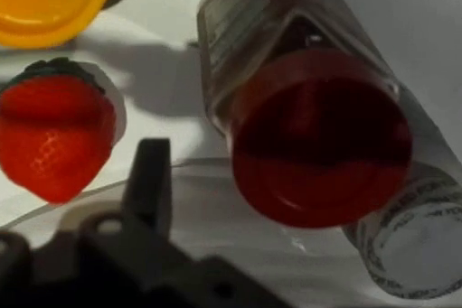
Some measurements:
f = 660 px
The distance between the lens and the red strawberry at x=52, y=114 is 23 centimetres.
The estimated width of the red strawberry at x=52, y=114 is 4 centimetres.
